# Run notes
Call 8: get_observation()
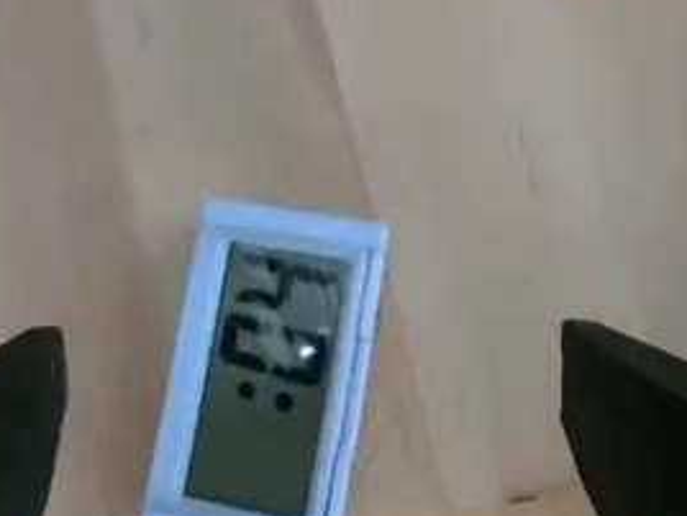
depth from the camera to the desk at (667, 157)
About 6.5 inches from the camera.
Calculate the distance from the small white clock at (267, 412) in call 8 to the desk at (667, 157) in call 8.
I get 3.5 inches.
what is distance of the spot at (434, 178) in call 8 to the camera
I'd say 6.6 inches.
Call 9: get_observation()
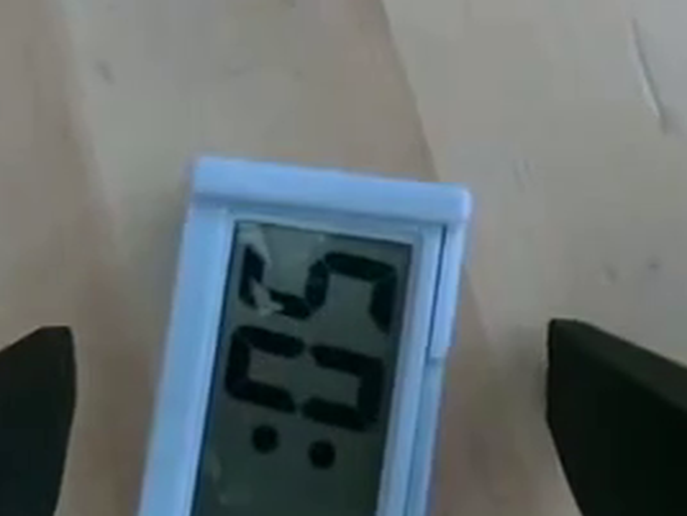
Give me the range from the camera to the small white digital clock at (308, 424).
About 3.8 inches from the camera.
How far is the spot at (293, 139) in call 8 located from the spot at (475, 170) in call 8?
Best guess: 1.4 inches.
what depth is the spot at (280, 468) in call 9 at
I'd say 3.8 inches.
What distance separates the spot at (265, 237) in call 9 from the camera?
3.9 inches, roughly.
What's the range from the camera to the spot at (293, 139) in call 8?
The depth is 6.7 inches.
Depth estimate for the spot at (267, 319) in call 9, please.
Approximately 3.9 inches.
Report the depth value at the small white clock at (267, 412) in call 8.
It's 5.8 inches away.
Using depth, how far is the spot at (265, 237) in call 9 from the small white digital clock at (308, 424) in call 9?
Somewhere around 0.9 inches.
